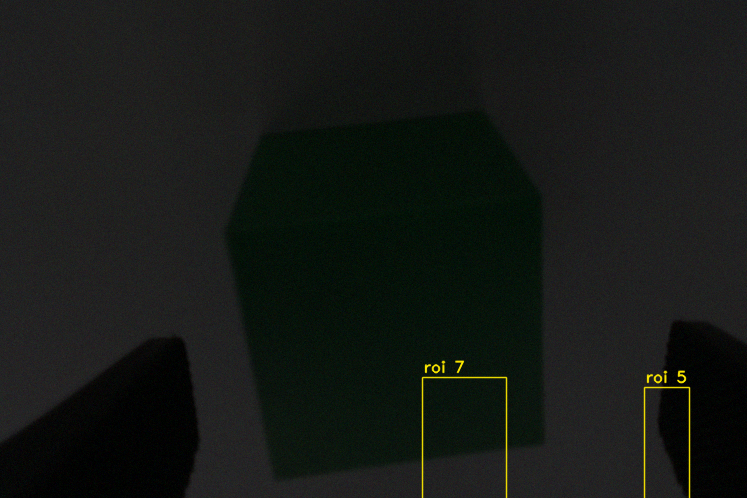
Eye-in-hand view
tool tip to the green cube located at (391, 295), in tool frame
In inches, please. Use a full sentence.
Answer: Measured from the fingertips in the gripper frame, the green cube located at (391, 295) lies 0.3 inches to the left, 1.0 inches up and 0.2 inches back.
